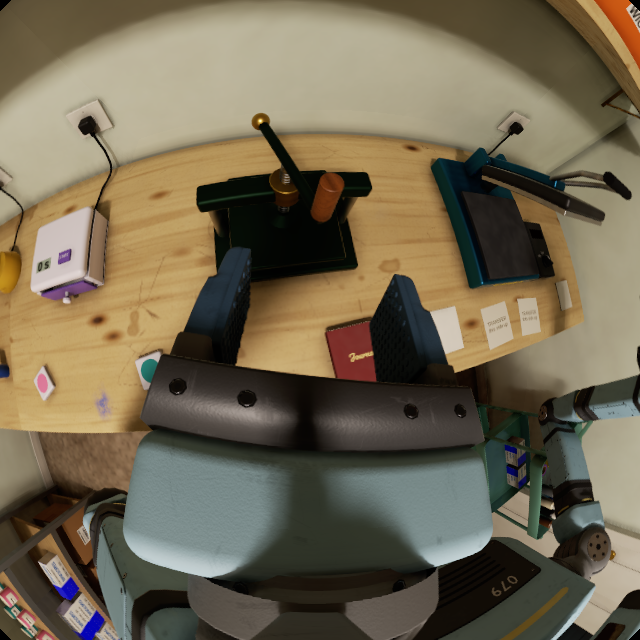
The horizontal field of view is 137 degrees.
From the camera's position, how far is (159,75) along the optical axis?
10.64 inches

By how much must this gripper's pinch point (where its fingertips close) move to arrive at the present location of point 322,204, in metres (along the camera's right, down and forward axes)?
(0.004, -0.102, 0.122)

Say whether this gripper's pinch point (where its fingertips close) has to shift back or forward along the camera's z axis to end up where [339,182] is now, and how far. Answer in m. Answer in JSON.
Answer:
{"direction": "forward", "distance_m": 0.100}

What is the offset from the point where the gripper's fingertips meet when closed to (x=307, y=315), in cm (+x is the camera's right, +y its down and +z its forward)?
(-2.1, 0.7, 35.3)

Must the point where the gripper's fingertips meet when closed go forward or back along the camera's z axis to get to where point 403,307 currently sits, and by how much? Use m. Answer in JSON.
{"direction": "back", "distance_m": 0.023}

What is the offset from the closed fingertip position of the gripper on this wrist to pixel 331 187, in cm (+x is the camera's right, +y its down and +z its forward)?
(1.2, -10.8, 9.7)

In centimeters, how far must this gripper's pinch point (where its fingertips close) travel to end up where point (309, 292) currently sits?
36.1

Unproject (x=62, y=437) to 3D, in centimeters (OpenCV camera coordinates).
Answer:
(-154.0, 70.3, 95.6)

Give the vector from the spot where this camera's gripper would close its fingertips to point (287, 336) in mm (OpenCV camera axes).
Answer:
(-56, 44, 343)

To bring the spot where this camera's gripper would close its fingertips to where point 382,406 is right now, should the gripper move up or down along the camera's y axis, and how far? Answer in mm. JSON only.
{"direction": "down", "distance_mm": 37}

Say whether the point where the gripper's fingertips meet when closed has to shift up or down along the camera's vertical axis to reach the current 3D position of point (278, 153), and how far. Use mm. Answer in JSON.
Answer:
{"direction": "up", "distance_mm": 199}

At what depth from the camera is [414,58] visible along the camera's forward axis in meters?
0.321

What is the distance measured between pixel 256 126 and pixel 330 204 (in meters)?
0.191

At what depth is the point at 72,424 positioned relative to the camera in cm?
36.9

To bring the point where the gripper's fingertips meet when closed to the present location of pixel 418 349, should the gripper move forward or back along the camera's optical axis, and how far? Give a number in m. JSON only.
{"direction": "back", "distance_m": 0.038}

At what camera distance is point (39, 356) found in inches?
14.47

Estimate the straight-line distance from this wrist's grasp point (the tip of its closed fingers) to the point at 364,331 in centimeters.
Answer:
35.8

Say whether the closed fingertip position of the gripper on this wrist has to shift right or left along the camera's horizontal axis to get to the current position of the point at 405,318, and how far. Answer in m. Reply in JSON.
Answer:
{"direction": "right", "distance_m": 0.036}
